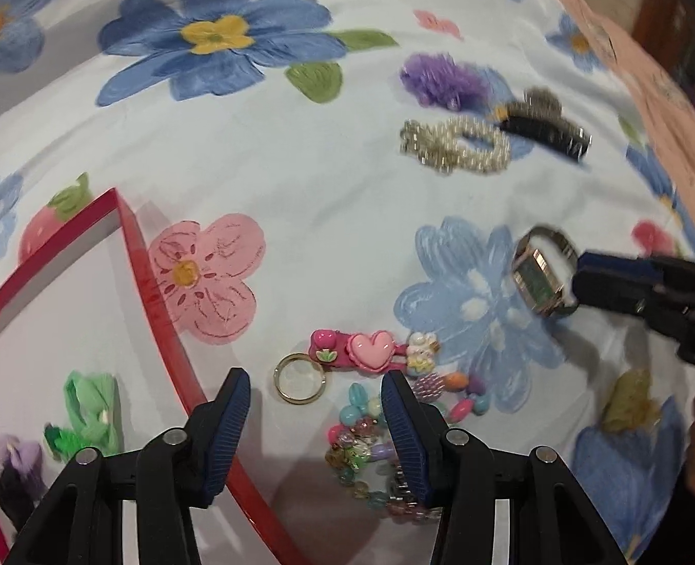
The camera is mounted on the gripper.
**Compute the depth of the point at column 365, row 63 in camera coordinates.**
0.253 m

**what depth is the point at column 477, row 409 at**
0.134 m

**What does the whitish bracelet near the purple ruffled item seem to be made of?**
Pearl-like beads

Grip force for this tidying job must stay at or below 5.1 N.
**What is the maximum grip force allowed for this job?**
5.1 N

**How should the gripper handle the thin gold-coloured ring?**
Close the fingers gently on its rim so it doesn't bend or slip away.

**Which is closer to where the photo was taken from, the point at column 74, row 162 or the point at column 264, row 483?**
the point at column 264, row 483

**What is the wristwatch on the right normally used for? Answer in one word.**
Timekeeping

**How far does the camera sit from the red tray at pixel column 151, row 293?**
0.132 m

